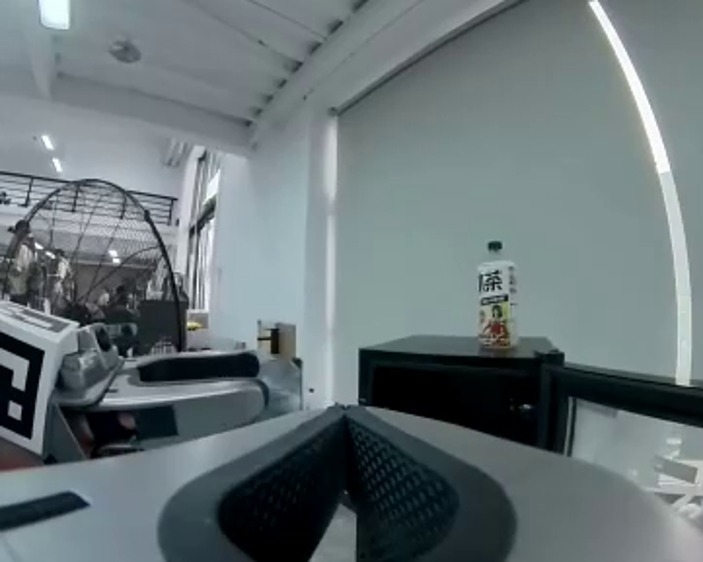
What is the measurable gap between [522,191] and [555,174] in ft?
0.53

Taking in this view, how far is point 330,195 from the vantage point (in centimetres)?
222.1

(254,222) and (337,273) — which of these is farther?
(254,222)

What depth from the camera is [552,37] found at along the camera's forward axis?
97.0 cm

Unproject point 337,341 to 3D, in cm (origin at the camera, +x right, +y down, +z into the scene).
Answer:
(-9.7, 43.2, 207.9)

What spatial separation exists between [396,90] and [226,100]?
1.85 meters

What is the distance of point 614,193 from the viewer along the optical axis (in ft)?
2.82

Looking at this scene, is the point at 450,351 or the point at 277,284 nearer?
the point at 450,351

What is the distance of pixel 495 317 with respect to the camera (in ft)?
1.94

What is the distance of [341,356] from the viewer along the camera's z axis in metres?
2.04

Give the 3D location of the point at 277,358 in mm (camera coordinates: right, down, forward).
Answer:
(-493, 523, 1903)

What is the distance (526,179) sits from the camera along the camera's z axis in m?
1.14

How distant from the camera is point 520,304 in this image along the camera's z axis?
115.3 centimetres

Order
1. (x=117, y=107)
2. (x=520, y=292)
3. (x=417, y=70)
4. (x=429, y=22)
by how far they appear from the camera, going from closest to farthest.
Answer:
(x=520, y=292), (x=429, y=22), (x=417, y=70), (x=117, y=107)

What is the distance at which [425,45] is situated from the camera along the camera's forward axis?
1506 mm

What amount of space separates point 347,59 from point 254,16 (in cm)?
77.1

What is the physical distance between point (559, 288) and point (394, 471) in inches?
49.05

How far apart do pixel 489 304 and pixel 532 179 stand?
0.85m

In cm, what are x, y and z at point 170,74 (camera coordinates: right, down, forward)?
(-166.5, -188.9, 208.8)

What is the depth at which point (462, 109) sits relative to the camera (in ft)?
4.53

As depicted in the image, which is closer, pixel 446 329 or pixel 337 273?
pixel 446 329

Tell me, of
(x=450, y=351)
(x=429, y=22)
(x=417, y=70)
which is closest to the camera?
(x=450, y=351)

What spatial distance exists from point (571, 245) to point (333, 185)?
170.8cm
